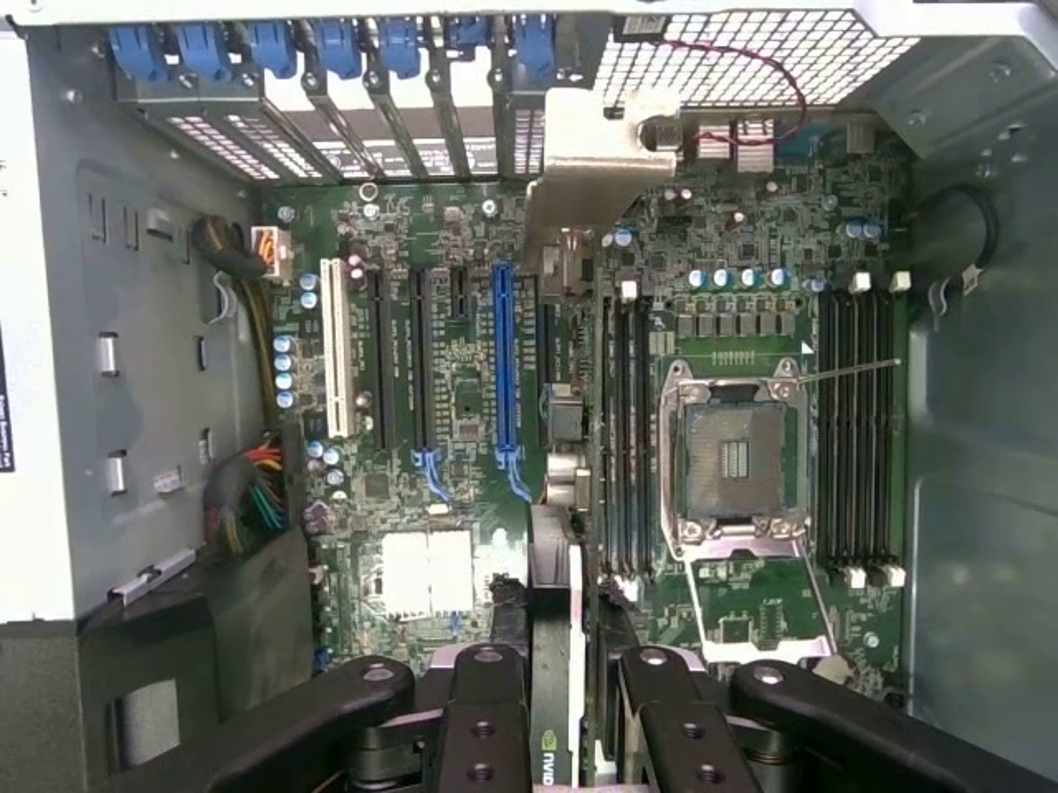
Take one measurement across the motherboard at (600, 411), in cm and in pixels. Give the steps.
Actual span ~ 31.3 cm
Edges: (286, 408), (902, 415)
Span in the image = sqrt((902 - 286)**2 + (415 - 408)**2) = 616 px
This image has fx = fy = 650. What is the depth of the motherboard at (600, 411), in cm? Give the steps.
Depth = focal length * actual span / span in the image = 650 * 31.3 / 616 = 33.0 cm
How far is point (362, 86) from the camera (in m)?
0.212
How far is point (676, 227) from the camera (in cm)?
32.3
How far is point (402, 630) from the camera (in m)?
0.334
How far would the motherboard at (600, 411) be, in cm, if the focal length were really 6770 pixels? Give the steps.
Depth = focal length * actual span / span in the image = 6770 * 31.3 / 616 = 344.0 cm
